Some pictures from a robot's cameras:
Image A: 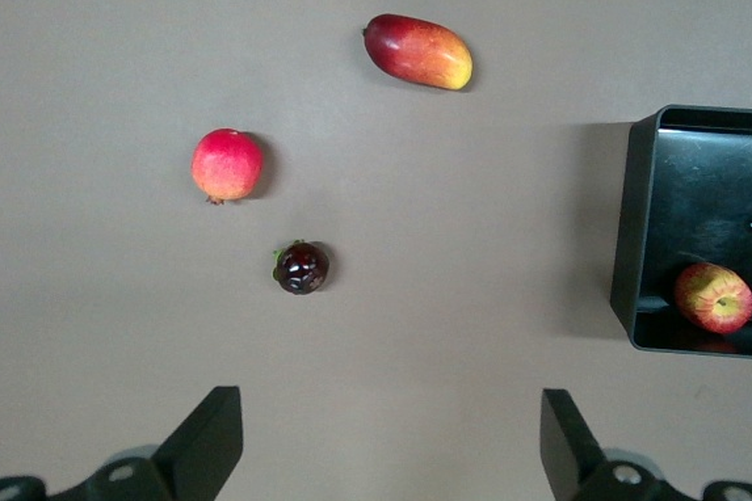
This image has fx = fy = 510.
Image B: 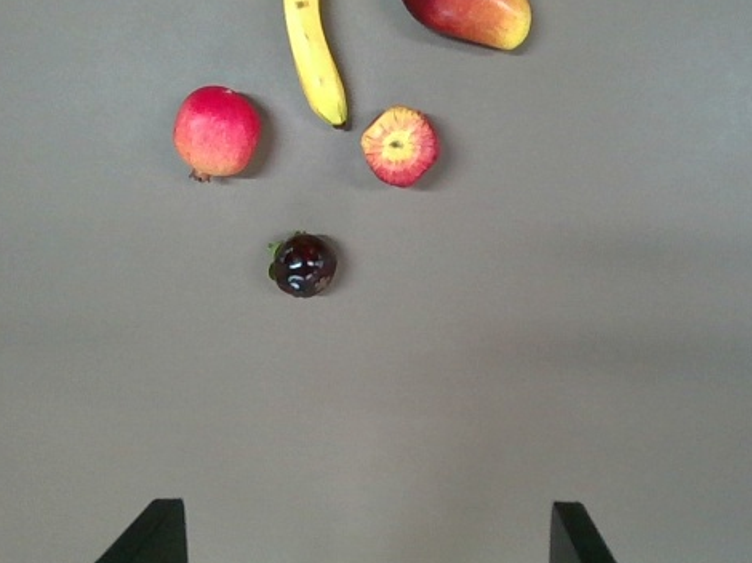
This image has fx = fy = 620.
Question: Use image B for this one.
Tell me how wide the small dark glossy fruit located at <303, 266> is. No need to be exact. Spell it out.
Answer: Fifty-nine millimetres

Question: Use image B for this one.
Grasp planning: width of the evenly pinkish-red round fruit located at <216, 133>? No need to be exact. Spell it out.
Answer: Seventy-five millimetres

